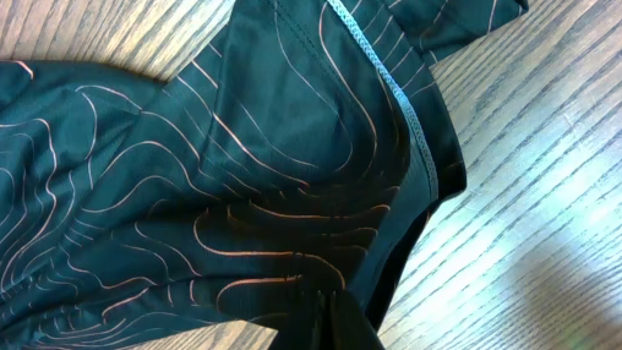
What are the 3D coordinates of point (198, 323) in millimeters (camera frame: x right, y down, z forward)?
(-74, 99, 270)

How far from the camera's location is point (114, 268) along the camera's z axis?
0.865ft

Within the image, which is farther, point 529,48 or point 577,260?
point 577,260

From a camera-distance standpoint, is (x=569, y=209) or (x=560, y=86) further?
(x=569, y=209)

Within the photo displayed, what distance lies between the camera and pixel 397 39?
178 mm

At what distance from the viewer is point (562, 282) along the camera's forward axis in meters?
0.221

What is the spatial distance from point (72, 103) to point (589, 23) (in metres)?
0.260

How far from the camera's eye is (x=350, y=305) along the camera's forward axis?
81mm

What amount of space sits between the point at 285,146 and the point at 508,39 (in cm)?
12.0

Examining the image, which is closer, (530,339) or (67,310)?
(530,339)

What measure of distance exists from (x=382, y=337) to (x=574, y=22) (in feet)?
0.685

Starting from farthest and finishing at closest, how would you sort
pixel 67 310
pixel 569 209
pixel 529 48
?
pixel 67 310, pixel 569 209, pixel 529 48

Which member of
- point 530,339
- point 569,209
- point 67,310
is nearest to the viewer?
point 569,209

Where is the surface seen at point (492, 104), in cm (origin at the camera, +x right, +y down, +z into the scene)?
(9.1, -3.5, 19.3)

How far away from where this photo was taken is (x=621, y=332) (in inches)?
8.91

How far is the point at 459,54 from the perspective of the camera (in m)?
0.187

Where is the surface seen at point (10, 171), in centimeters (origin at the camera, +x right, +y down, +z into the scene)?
(-18.5, -0.2, 24.9)

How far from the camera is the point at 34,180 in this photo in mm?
251

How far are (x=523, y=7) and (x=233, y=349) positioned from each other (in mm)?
275

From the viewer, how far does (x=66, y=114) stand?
22.2cm

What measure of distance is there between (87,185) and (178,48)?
103 mm

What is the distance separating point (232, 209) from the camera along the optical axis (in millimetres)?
237

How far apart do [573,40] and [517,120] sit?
0.043 m
